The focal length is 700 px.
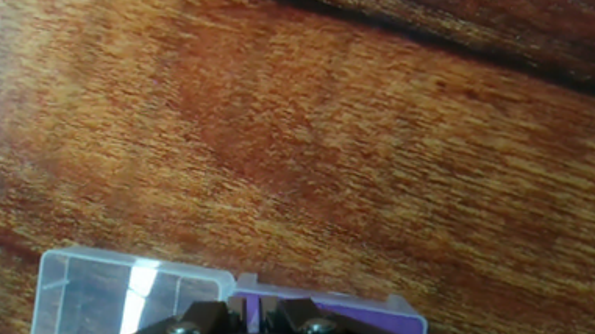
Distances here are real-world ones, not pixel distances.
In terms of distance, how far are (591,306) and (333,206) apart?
128mm

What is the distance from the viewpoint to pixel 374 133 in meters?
0.34

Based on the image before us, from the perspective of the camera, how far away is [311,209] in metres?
0.34

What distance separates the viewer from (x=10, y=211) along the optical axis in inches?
13.41

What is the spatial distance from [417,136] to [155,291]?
146 mm

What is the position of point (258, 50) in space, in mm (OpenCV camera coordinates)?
(-19, -57, 340)

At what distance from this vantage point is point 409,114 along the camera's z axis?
34.2cm

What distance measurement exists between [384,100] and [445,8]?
0.175 feet

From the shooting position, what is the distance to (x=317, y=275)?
342 millimetres

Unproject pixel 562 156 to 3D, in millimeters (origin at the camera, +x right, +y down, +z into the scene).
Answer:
(125, -5, 342)

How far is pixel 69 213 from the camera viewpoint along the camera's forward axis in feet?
1.12

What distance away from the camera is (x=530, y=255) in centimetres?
34.3

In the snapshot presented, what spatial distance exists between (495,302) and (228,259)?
127 mm

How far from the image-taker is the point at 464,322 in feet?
1.13

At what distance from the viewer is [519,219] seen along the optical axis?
34.3cm

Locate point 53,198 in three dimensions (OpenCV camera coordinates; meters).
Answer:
(-0.119, 0.016, 0.341)

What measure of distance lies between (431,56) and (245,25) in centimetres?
9.1

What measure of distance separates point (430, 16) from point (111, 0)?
156mm
